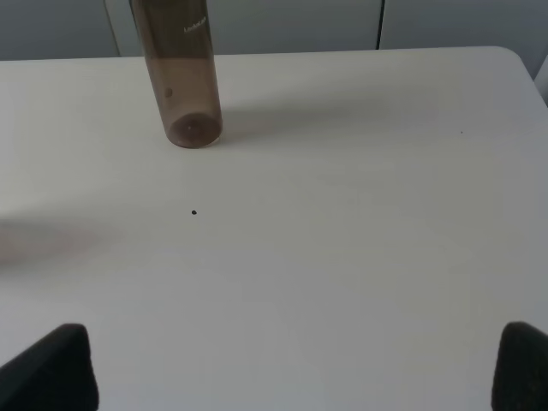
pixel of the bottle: (181,77)
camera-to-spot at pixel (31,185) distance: 52.6 cm
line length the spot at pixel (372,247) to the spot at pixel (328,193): 7.7 cm
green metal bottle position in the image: no green metal bottle in this image
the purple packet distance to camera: no purple packet visible
